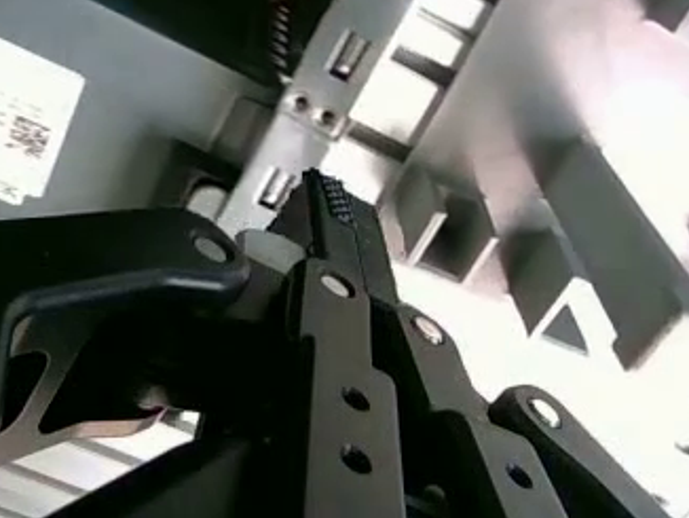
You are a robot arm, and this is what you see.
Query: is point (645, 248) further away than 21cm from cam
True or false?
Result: true
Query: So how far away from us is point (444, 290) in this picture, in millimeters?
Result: 425mm
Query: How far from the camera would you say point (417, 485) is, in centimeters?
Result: 10.5cm
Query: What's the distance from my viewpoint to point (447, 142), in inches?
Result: 15.0in
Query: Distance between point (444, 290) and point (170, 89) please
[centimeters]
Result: 24.4cm
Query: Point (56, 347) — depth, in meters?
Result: 0.095m
